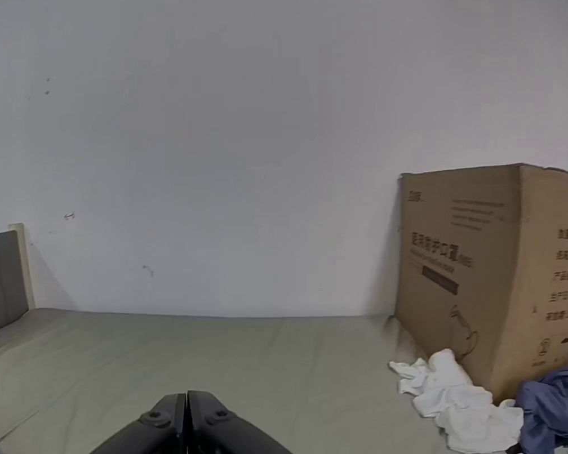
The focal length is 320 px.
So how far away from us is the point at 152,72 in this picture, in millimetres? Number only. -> 1024
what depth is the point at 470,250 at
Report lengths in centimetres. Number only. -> 68.6
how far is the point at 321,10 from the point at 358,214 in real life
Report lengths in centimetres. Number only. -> 75.1
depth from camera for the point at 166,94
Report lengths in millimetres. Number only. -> 1036
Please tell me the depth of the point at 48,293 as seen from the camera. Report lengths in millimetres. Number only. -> 1077
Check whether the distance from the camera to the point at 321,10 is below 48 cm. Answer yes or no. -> no
